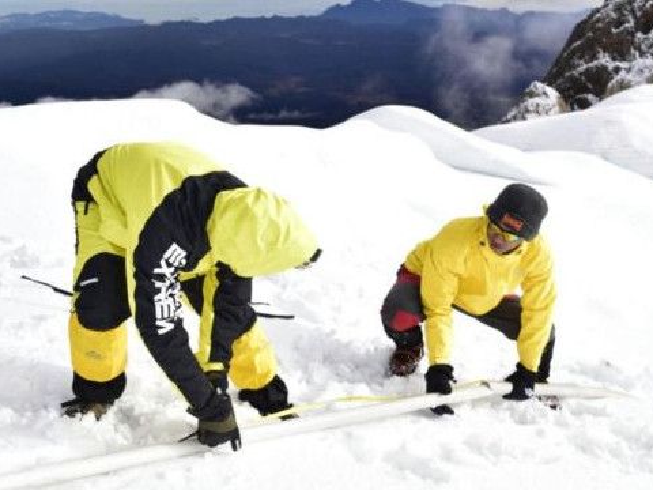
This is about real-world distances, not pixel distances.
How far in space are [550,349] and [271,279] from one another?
7.15 ft

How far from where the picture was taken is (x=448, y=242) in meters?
3.91

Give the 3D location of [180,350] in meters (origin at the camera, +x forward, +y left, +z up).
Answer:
(2.82, 0.58, -0.42)

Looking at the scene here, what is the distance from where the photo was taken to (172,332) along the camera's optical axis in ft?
9.19

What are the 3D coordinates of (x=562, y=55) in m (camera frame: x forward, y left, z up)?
(30.18, -9.96, 8.01)

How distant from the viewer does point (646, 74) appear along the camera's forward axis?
24934 millimetres

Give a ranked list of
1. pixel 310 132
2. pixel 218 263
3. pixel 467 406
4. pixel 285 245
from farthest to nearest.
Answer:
1. pixel 310 132
2. pixel 467 406
3. pixel 218 263
4. pixel 285 245

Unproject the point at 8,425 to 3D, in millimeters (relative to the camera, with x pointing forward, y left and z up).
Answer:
(3262, 1454, -825)

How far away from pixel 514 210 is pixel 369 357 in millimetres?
1422

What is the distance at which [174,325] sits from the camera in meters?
2.81

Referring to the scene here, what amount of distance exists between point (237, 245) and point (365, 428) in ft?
4.53

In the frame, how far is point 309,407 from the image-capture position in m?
3.59

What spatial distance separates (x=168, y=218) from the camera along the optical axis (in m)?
2.63

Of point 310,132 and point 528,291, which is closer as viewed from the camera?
point 528,291

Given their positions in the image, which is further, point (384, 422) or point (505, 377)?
point (505, 377)

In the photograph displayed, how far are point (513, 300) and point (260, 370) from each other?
169 centimetres

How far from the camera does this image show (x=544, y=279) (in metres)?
3.90

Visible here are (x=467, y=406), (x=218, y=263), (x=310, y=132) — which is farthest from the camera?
(x=310, y=132)

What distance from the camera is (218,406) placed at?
9.80 feet

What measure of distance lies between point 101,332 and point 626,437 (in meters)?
2.67

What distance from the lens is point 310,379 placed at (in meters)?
4.09

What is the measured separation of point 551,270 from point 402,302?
2.80 ft

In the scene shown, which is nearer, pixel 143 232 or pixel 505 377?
pixel 143 232
